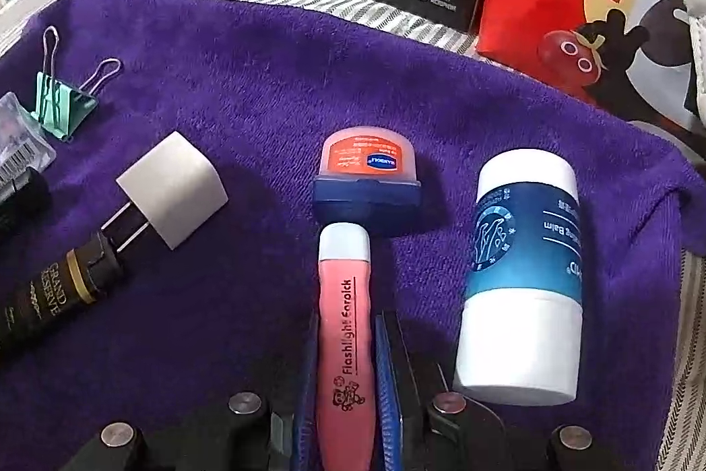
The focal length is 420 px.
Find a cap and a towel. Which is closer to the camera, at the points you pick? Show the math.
Cap: at (343, 240), depth ≈ 13.0 cm
Towel: at (257, 82), depth ≈ 17.6 cm
Comparison: 13.0 < 17.6
Closer to the camera: cap
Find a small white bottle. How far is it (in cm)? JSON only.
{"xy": [519, 347], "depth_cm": 9.3}
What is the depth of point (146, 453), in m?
0.064
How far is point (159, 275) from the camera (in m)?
0.136
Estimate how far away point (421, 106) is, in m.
0.157
